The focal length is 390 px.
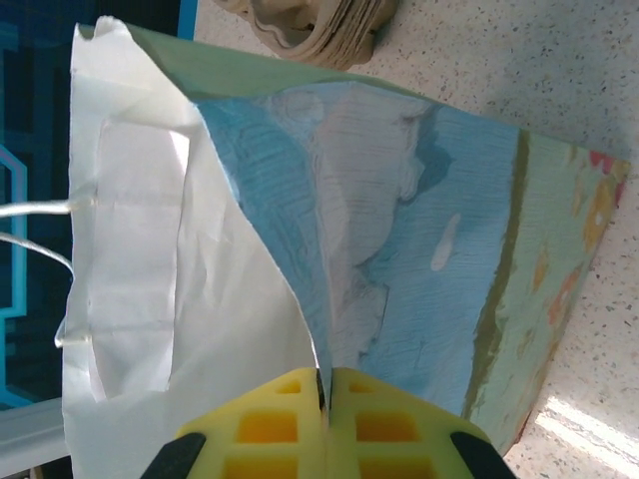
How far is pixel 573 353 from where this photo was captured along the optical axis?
10.29 inches

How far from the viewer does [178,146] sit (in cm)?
17.7

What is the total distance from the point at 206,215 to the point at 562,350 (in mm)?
250

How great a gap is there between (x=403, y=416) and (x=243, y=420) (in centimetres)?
2.9

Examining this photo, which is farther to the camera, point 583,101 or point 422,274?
point 583,101

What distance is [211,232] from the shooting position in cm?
19.8

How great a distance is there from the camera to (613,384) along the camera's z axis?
0.809 ft

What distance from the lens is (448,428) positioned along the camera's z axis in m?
0.063

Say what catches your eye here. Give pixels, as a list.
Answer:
- bag (429, 230)

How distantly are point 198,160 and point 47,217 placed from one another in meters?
0.581

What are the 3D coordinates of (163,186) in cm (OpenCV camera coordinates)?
(-7.3, -2.7, 18.0)

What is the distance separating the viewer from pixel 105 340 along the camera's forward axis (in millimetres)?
181

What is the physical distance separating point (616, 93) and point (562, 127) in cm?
3.3

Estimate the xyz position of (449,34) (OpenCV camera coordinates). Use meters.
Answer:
(0.104, -0.170, 0.314)

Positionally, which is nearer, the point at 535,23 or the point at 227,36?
the point at 535,23

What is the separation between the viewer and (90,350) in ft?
0.584

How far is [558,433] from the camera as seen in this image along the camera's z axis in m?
0.269

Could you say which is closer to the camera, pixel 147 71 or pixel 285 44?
pixel 147 71
